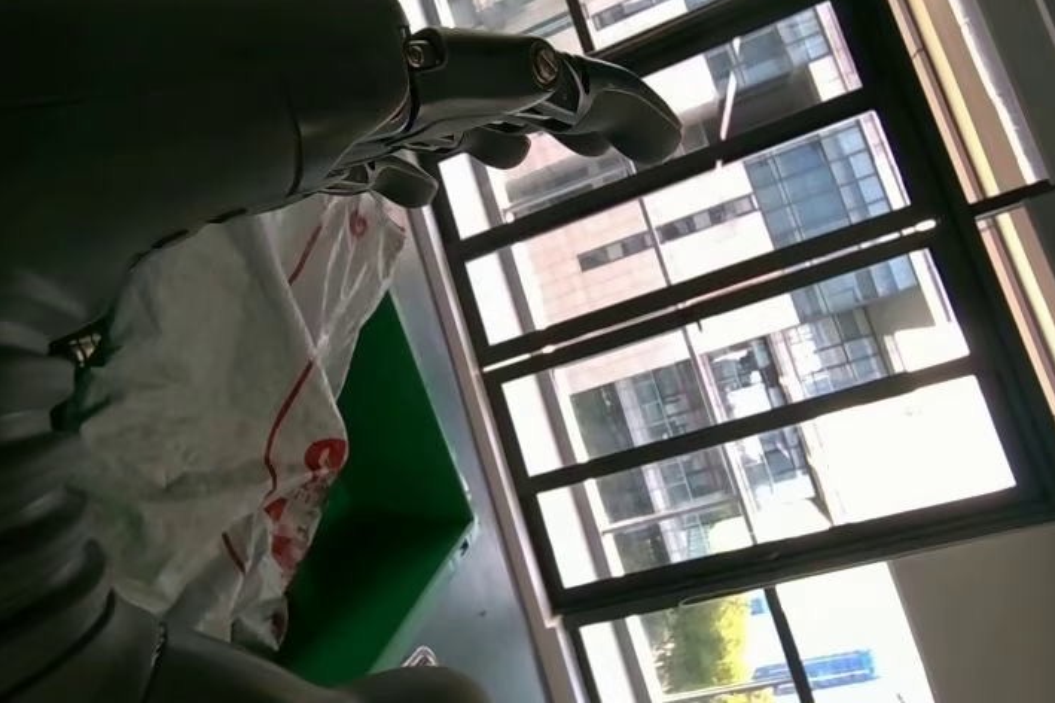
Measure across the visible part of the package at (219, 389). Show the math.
Real span ≈ 14.4 cm
Opposite edges: (102, 348), (344, 434)
Span in pixels = √((344 - 102)² + (434 - 348)²) = 257 px
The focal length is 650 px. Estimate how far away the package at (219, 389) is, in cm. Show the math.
Depth = focal length × real span / span in pixels = 650 × 14.4 / 257 = 36.4 cm
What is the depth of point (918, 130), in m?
2.521
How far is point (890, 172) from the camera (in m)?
2.559
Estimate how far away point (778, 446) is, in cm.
265.0
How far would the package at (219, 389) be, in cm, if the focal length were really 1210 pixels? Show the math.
Depth = focal length × real span / span in pixels = 1210 × 14.4 / 257 = 67.8 cm
